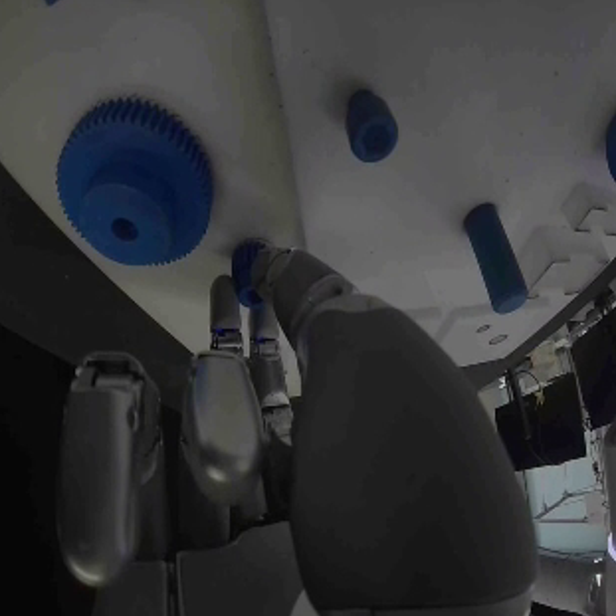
Along the camera's viewing axis, the blue gear seen at (x=133, y=181) is 0.073 metres out.
Measured from the camera, the spot at pixel (x=409, y=242) is 0.120 metres away.
Between the spot at pixel (x=529, y=232) and the spot at pixel (x=466, y=177), the one that lies farther from the camera is the spot at pixel (x=529, y=232).
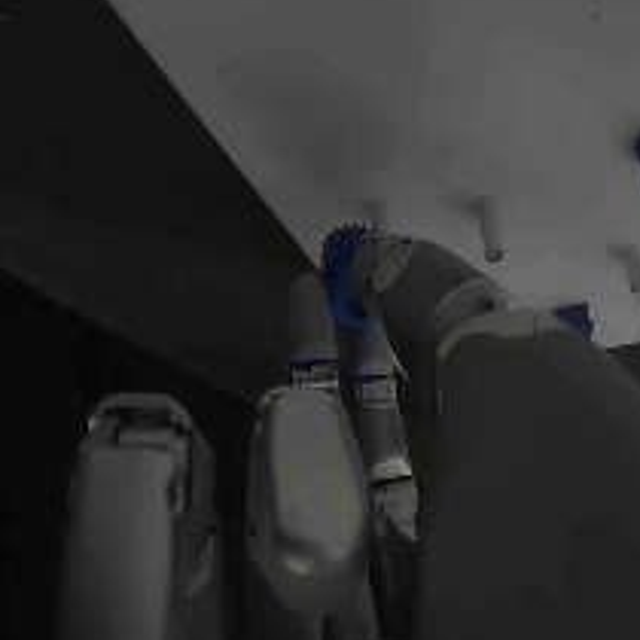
Along the camera's viewing axis, the white task board seen at (x=522, y=22) is 0.088 metres out.
Measured from the camera, the spot at pixel (x=516, y=211) is 0.143 metres away.
Between the spot at pixel (x=105, y=318) and the spot at pixel (x=202, y=99), the one that lies farther from the camera is the spot at pixel (x=105, y=318).
